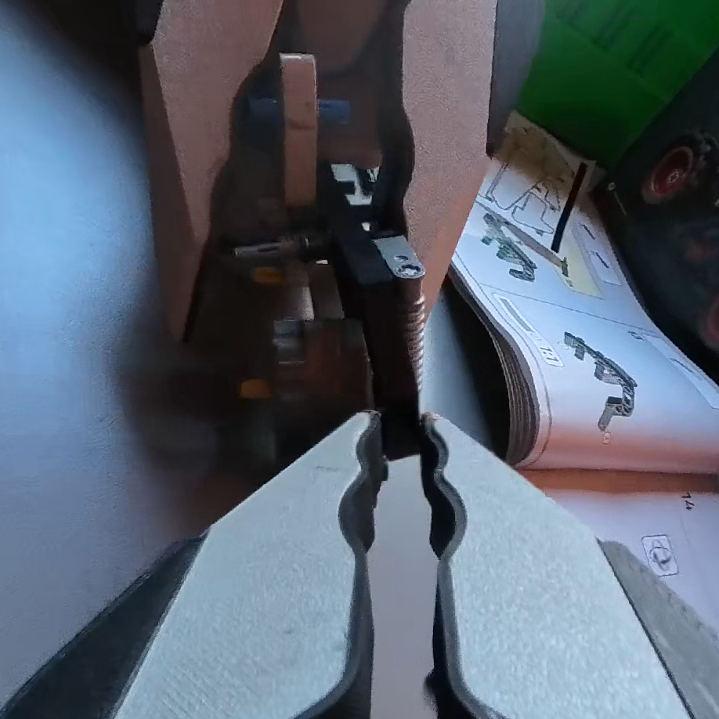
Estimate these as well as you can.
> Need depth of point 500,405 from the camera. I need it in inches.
9.6
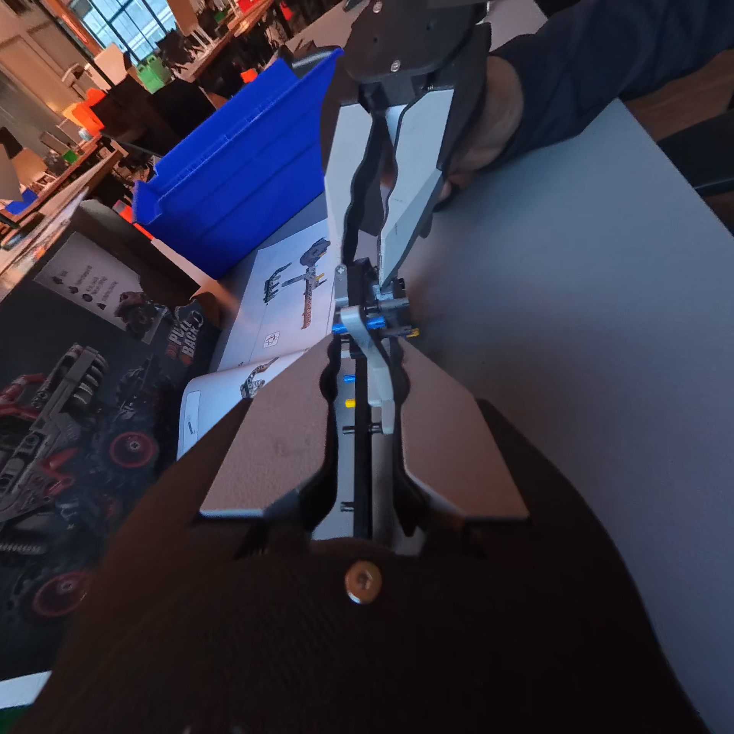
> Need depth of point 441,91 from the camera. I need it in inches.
6.2
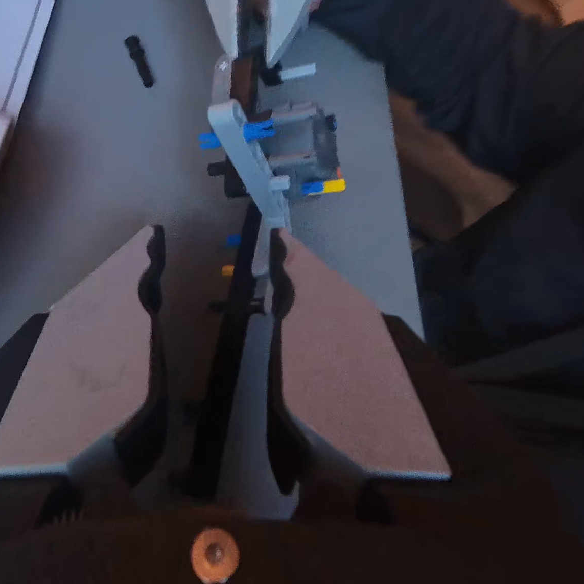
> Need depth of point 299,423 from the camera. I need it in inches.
2.8
